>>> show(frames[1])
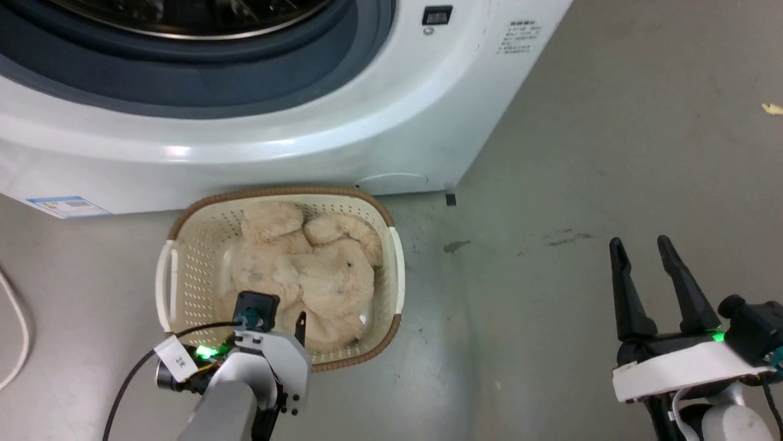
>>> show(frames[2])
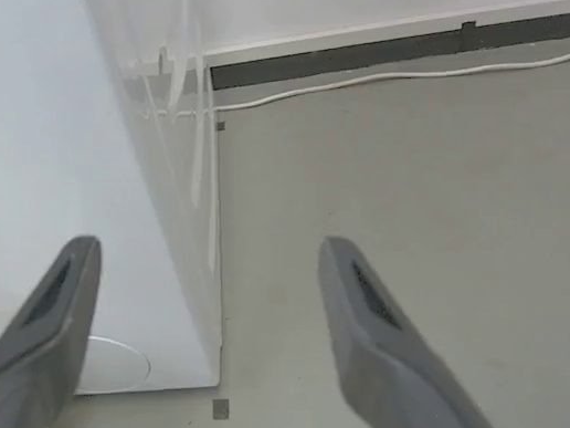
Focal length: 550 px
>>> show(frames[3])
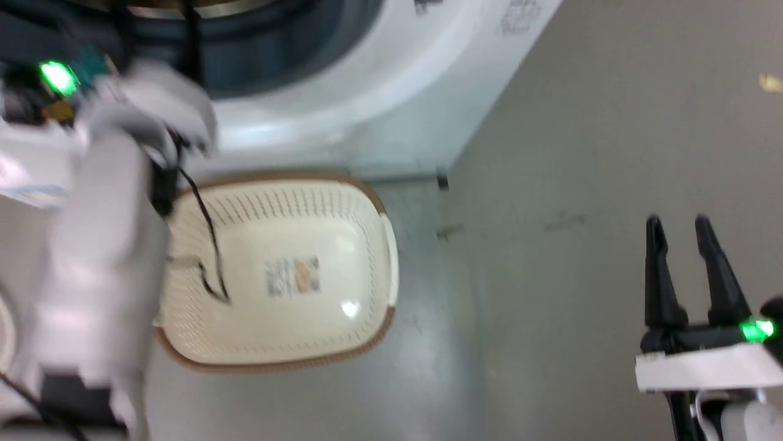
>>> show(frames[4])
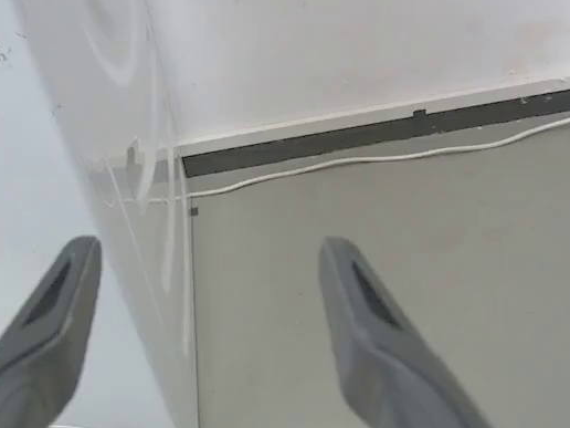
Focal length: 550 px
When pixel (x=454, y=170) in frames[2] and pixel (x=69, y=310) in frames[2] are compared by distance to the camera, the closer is pixel (x=69, y=310) in frames[2].
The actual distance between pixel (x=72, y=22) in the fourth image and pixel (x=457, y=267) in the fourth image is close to 22.6 inches.
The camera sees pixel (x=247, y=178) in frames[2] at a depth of 29.8 inches.
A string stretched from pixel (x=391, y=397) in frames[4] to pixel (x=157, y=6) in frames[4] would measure 30.3 inches.
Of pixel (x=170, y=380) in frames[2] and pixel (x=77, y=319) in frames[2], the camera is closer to pixel (x=77, y=319) in frames[2].
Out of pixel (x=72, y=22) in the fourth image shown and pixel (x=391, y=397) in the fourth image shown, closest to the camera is pixel (x=391, y=397) in the fourth image shown.
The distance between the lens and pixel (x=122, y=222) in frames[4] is 14.1 inches.
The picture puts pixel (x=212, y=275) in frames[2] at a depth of 21.7 inches.
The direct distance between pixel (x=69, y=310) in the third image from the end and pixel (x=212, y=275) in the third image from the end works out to 18.6 inches.
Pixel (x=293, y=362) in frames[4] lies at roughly 25.1 inches from the camera.
